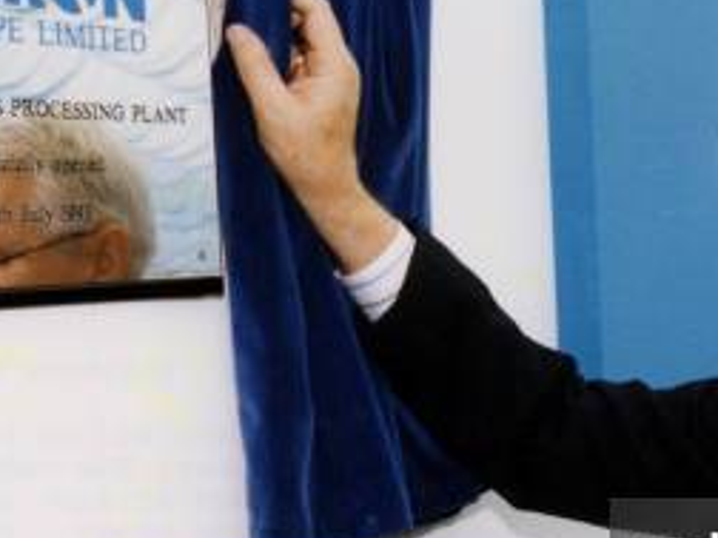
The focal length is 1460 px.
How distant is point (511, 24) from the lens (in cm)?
163

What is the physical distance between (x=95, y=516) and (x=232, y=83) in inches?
15.5

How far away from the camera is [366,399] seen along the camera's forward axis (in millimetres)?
1355

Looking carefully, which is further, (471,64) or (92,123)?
(471,64)

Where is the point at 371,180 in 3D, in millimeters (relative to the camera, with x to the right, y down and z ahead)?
(13, -83, 1399)

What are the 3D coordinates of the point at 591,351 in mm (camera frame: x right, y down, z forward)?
(258, 92, 1607)

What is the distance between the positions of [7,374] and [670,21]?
93 cm

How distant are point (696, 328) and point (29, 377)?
883 millimetres

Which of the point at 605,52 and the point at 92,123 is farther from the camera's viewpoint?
the point at 605,52

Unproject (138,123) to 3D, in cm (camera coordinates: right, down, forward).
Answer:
(-18, -12, 125)

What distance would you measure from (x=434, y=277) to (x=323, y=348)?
13 cm

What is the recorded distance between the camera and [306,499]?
4.24ft

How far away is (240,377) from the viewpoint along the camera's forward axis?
4.18ft

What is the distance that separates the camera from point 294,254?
4.38 feet

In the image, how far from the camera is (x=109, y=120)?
1.23 meters

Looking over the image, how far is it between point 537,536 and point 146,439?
0.57 m

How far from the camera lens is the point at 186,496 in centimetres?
130

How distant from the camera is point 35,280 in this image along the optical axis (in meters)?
1.18

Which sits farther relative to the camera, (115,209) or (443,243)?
(443,243)

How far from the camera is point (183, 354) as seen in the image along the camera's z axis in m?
1.30

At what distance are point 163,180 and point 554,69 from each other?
1.82 ft
